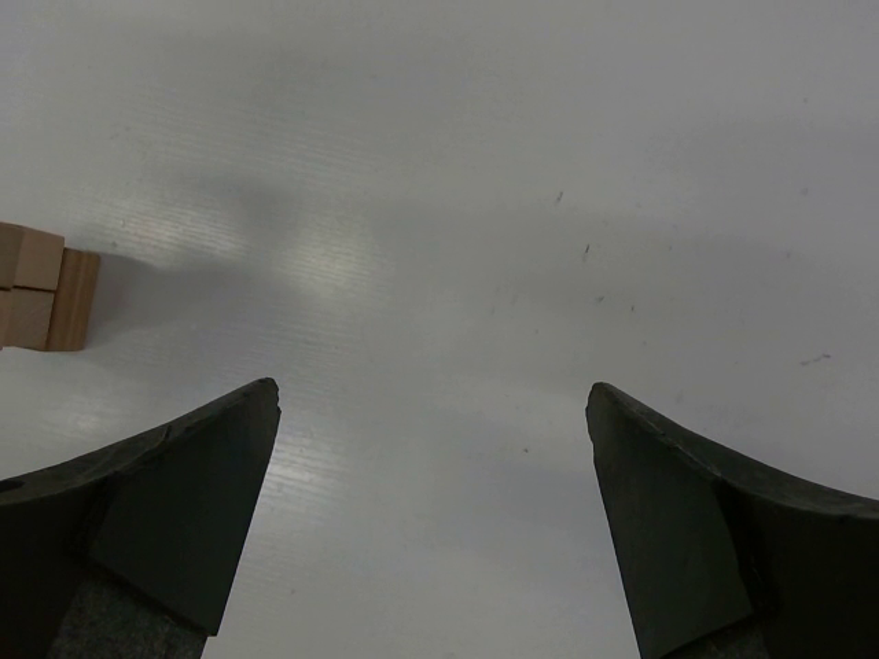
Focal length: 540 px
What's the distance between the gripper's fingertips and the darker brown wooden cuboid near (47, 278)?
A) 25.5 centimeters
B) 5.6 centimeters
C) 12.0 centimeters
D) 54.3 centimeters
A)
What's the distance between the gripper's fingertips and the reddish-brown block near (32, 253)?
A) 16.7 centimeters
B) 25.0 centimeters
B)
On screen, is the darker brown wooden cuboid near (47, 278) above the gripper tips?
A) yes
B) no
A)
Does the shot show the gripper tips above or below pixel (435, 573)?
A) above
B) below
A)
